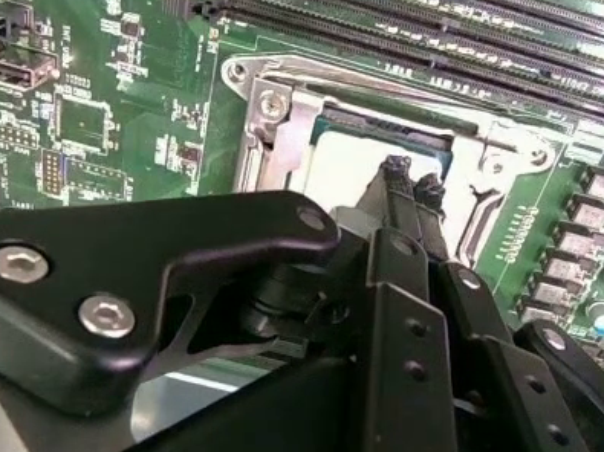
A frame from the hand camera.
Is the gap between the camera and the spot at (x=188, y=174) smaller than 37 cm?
yes
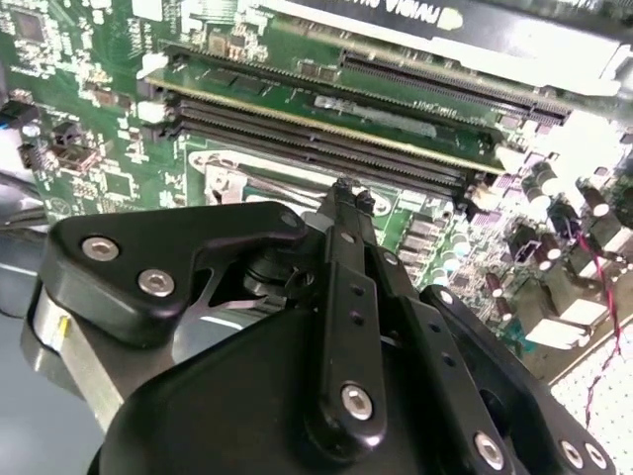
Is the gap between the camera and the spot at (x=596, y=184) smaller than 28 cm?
yes
